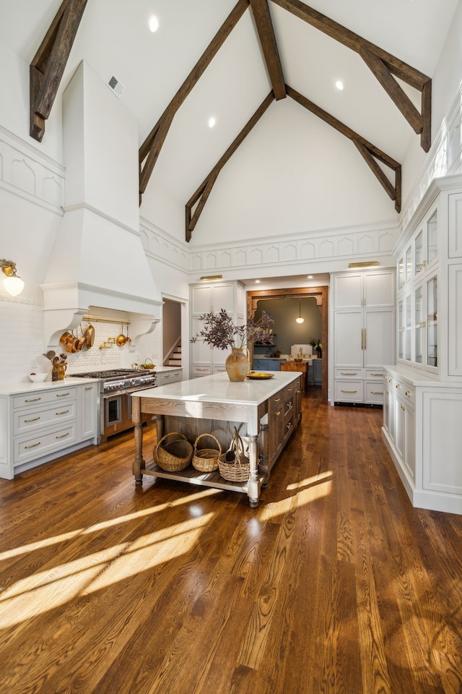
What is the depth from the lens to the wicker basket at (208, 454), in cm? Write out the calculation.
Edges: (206, 433), (206, 473)
Physical size parallel to the image plane ≈ 33.6 cm
Size in the image = 473 - 433 = 40 px
Focal length ≈ 320 px
Depth = focal length × physical size / size in the image = 320 × 33.6 / 40 = 268.8 cm
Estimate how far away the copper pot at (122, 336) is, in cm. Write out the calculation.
Edges: (124, 326), (115, 344)
Physical size parallel to the image plane ≈ 33.5 cm
Size in the image = √((124 - 115)² + (344 - 326)²) = 20 px
Depth = focal length × physical size / size in the image = 320 × 33.5 / 20 = 536.0 cm
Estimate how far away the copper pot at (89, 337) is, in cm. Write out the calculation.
Edges: (89, 324), (89, 348)
Physical size parallel to the image plane ≈ 35.1 cm
Size in the image = 348 - 324 = 24 px
Depth = focal length × physical size / size in the image = 320 × 35.1 / 24 = 468.0 cm
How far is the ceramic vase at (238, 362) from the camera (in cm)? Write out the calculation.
Edges: (237, 348), (237, 382)
Physical size parallel to the image plane ≈ 36.0 cm
Size in the image = 382 - 348 = 34 px
Depth = focal length × physical size / size in the image = 320 × 36.0 / 34 = 338.8 cm
